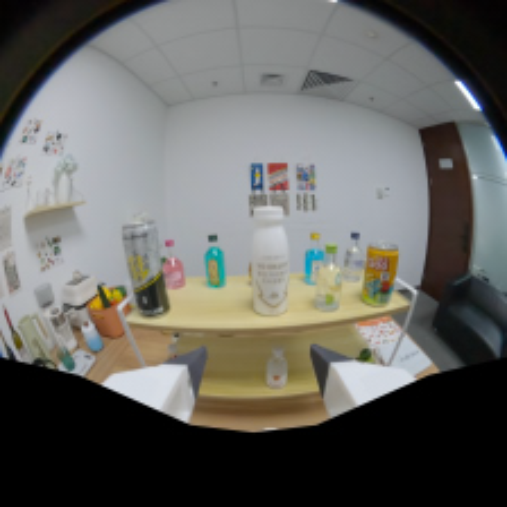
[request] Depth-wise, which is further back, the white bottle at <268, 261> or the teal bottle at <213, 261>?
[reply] teal bottle
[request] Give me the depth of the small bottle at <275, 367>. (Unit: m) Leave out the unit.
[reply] 0.297
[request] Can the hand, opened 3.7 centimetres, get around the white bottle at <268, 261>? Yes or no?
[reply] No.
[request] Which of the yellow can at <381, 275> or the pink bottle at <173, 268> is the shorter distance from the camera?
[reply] yellow can
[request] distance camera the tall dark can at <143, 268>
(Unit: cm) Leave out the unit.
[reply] 24.4
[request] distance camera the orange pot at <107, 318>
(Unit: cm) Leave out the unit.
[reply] 59.9
